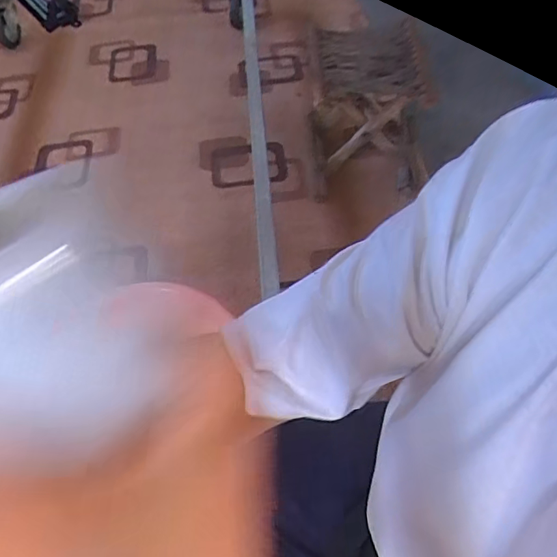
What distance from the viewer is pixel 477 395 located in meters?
0.213

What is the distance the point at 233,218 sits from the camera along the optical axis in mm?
1268

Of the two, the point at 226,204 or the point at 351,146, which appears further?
the point at 226,204

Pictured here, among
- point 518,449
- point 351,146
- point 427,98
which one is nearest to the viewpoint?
point 518,449

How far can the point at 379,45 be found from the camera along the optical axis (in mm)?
1041

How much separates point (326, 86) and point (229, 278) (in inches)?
17.20

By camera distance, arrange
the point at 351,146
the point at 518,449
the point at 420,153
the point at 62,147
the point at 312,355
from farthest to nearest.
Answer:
1. the point at 62,147
2. the point at 420,153
3. the point at 351,146
4. the point at 312,355
5. the point at 518,449

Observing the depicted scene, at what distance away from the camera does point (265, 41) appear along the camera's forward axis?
145.1cm

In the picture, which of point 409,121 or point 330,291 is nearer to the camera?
point 330,291

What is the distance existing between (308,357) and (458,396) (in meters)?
0.076

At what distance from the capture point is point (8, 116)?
1.431 meters

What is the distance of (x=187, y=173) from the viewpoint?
1.266 meters

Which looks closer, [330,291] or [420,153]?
[330,291]

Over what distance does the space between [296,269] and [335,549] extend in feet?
2.258

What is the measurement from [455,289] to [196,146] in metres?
1.193

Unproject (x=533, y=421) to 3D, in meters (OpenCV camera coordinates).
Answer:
(0.096, 0.054, 0.193)

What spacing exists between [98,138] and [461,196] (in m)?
1.383

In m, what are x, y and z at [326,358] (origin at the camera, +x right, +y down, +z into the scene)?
(0.025, 0.040, 0.259)

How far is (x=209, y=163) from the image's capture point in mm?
1323

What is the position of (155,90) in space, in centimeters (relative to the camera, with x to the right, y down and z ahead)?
(-39.4, -60.5, 164.3)

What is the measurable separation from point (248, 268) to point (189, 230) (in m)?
0.221

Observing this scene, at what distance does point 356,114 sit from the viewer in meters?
1.287

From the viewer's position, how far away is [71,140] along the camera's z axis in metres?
1.416
